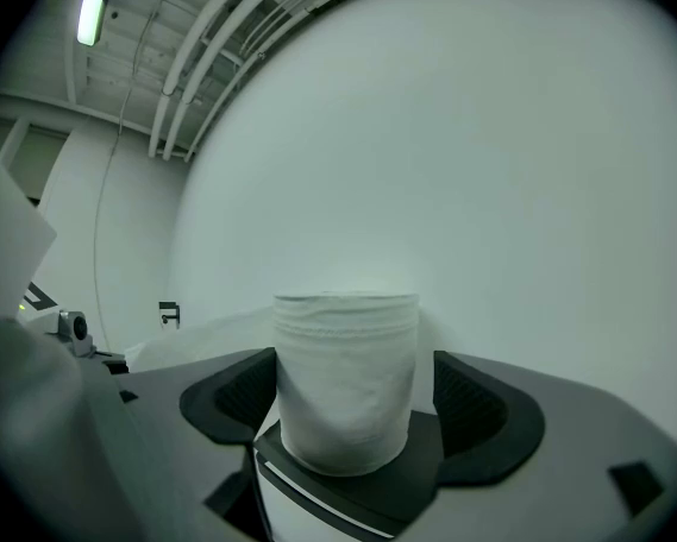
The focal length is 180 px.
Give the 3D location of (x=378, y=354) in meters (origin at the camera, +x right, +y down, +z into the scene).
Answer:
(0.017, 0.036, 0.073)

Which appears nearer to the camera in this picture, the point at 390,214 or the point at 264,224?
the point at 390,214

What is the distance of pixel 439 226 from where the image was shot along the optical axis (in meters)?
0.120

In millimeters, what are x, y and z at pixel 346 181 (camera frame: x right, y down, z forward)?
(8, -94, 174)

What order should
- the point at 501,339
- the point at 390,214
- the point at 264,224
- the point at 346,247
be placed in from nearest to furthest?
the point at 501,339 < the point at 390,214 < the point at 346,247 < the point at 264,224

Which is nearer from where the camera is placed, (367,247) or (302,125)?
(367,247)

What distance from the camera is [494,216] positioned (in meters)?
0.097

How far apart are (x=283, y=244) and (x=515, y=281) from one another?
0.776 feet

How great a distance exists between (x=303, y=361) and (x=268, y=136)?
1.387 feet

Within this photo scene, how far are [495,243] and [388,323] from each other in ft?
0.321

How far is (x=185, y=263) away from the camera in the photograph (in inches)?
26.40

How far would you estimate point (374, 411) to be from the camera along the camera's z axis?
7.0 cm

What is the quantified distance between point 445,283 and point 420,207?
0.205 feet

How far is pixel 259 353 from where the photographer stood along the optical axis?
0.078 metres

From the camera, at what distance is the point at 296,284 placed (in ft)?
0.669

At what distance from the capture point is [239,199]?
0.341 m

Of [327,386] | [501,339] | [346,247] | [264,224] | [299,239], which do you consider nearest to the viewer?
[327,386]

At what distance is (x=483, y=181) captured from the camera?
10.1cm

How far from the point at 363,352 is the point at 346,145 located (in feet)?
0.683

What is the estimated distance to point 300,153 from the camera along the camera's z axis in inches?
9.03

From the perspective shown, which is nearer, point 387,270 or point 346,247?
point 387,270

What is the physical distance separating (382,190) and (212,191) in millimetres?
640

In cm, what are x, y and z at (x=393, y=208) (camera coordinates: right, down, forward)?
(4.6, -5.3, 14.3)
